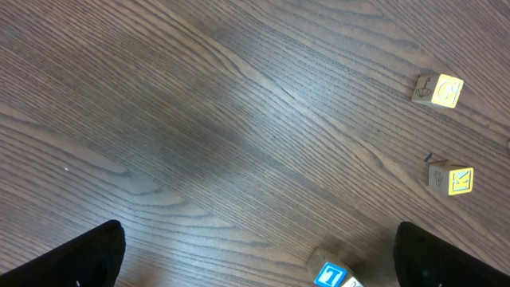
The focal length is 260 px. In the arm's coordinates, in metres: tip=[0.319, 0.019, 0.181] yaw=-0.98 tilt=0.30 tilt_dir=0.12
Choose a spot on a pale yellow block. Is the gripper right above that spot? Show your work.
Pale yellow block: pixel (450, 176)
Where the gripper would land: (231, 142)
Gap right in the image ≈ 0.245 m
Gap up in the image ≈ -0.038 m
Image right, in the arm's axes = (cos(yaw), sin(yaw)) = (cos(-0.98), sin(-0.98)) = (0.557, -0.830)
Image up, in the arm's axes = (-sin(yaw), cos(yaw)) = (0.830, 0.557)
Move = gap right · image right + gap up · image up = 0.245 · (0.557, -0.830) + (-0.038) · (0.830, 0.557) = (0.105, -0.225) m
Target = tip + move = (0.319, 0.019) + (0.105, -0.225) = (0.424, -0.206) m
Distance to move = √(0.105² + (-0.225)²) = 0.248 m
Lined up (within 0.02 m)? 0.248 ≥ 0.02, so no
